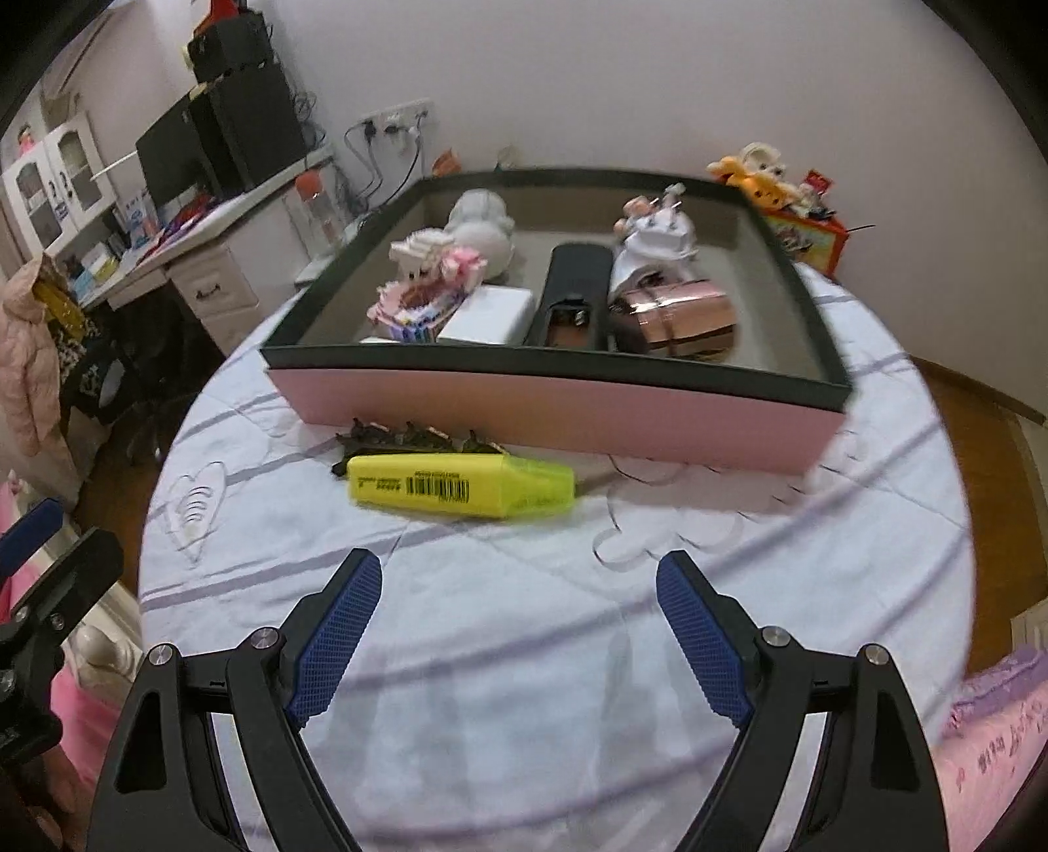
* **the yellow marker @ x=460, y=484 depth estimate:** 17 centimeters
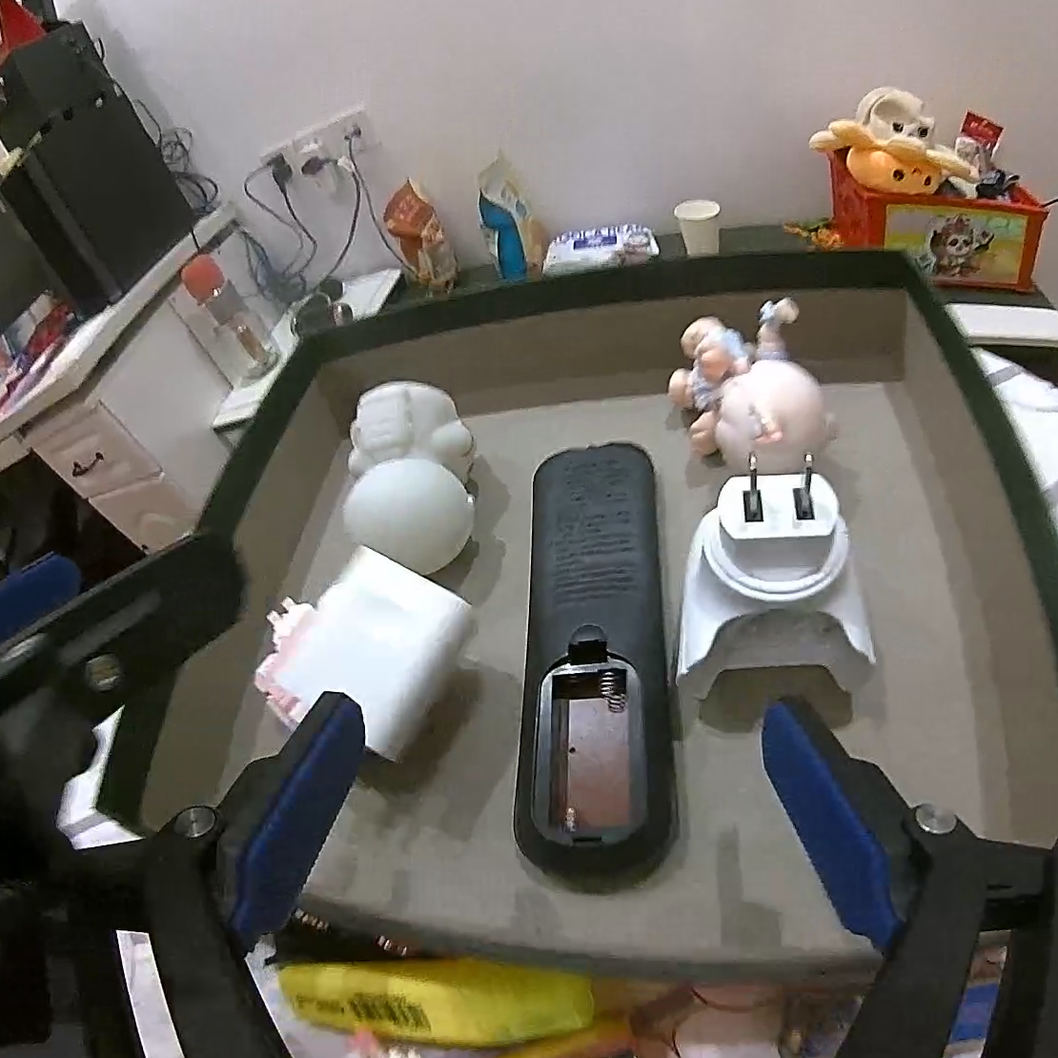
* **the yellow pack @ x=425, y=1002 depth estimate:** 12 centimeters
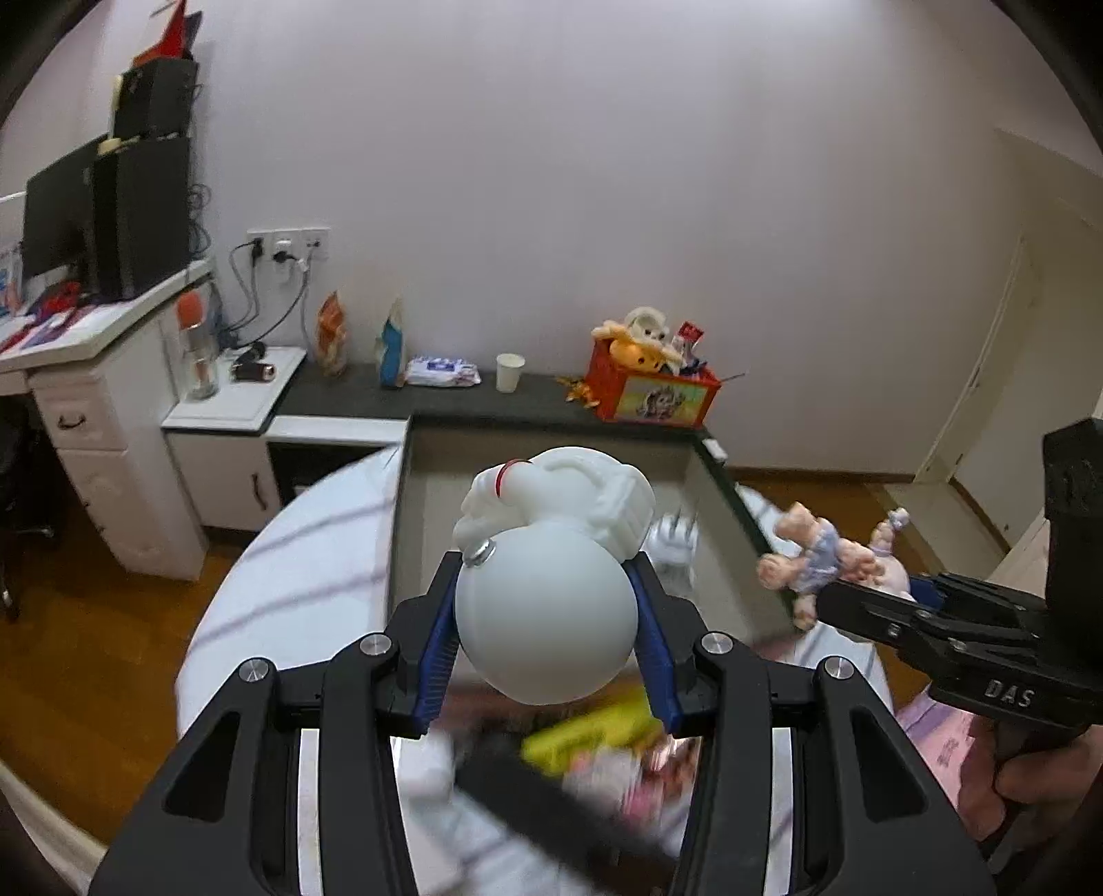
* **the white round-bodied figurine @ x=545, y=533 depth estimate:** 10 centimeters
